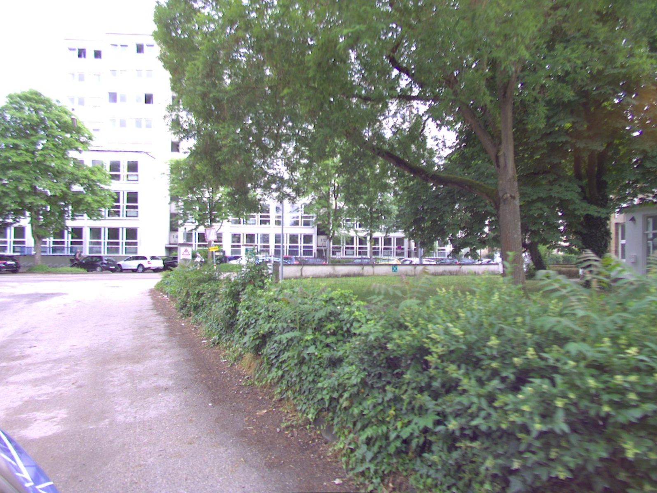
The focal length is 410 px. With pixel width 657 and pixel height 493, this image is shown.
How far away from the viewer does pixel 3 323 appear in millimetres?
9261

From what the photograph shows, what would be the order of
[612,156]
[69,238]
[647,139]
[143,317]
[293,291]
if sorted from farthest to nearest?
[69,238] > [612,156] > [647,139] > [143,317] > [293,291]

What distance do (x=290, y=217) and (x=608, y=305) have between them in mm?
48782

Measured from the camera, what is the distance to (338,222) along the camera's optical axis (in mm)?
49147

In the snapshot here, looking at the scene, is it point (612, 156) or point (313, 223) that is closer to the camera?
point (612, 156)

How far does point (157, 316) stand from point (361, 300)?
17.0ft

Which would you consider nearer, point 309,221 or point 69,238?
point 69,238

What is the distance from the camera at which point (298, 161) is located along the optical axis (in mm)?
16442

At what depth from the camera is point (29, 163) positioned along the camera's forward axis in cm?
2979

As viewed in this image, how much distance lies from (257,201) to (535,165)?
9.70m

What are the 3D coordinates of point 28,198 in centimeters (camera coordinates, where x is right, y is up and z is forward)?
(-2197, 344, 3046)

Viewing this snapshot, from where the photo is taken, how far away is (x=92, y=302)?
13.1 m

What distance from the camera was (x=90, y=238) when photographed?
141 ft

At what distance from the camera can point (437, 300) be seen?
10.8 m

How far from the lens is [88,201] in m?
32.6

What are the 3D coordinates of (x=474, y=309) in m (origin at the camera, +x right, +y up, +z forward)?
(3.11, -1.31, 8.67)

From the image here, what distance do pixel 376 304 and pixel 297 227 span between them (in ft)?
138

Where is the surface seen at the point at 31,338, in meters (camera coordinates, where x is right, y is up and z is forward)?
(-5.45, -1.64, 7.62)

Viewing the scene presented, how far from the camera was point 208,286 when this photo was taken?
9.01 m

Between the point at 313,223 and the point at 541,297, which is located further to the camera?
the point at 313,223

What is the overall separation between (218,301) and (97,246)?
43392 mm

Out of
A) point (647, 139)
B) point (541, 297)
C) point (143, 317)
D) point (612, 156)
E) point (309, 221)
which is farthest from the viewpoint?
point (309, 221)

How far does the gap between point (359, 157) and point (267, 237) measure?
44595mm
